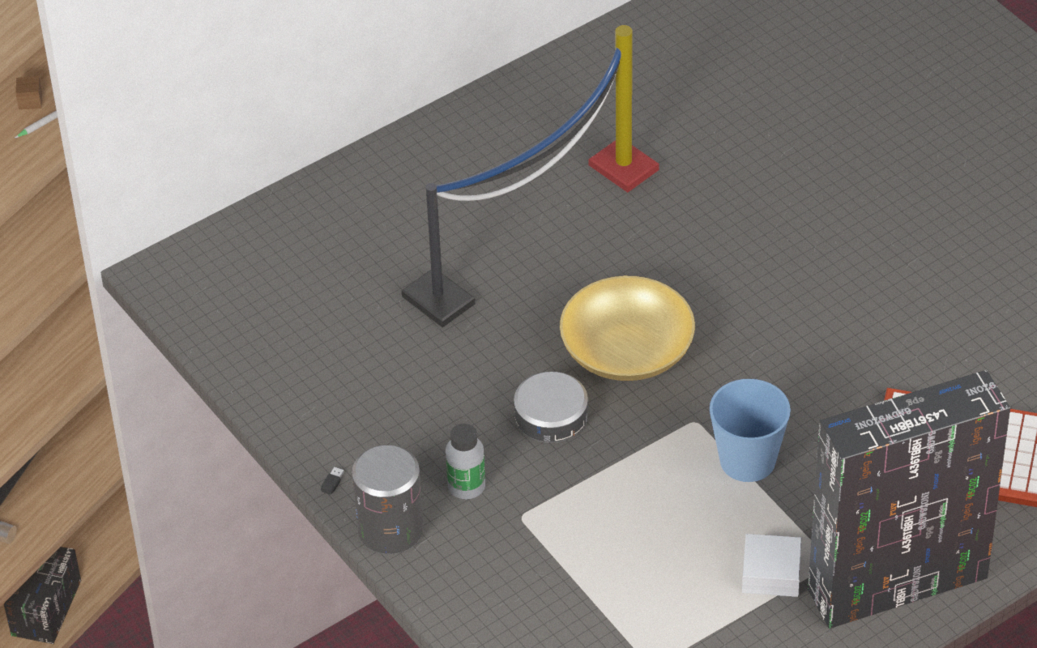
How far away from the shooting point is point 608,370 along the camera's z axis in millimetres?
3755

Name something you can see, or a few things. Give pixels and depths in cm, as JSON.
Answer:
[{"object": "box", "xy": [906, 497], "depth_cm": 337.6}, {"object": "bottle", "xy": [465, 462], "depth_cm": 359.0}]

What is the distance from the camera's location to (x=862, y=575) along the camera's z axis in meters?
3.450

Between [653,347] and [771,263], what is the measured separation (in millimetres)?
200

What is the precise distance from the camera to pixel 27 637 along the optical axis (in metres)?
4.646

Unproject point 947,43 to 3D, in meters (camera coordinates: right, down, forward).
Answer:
(0.552, -0.361, 4.126)

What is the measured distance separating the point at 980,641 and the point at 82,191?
1.575m

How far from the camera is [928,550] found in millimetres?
3460

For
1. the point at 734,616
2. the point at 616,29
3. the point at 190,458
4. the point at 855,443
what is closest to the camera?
the point at 855,443

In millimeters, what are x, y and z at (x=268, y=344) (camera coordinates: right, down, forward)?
(-297, 25, 3803)

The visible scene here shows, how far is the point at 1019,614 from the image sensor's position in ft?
15.273

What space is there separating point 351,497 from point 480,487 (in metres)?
0.148

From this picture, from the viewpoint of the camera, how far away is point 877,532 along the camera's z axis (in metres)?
3.403

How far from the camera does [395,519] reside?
11.605ft

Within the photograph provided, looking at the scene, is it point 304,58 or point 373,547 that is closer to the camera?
point 373,547

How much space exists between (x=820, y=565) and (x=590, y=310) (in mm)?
500

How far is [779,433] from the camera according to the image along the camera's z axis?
141.04 inches

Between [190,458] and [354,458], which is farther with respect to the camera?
[190,458]
